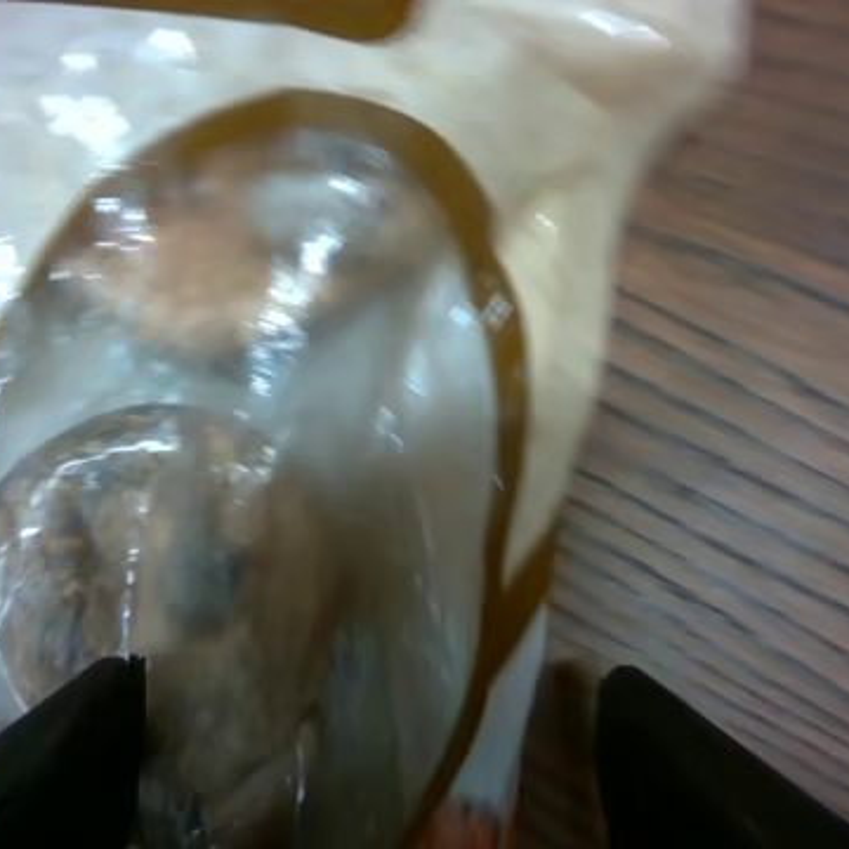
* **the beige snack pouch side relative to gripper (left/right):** left
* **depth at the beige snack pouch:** 122mm
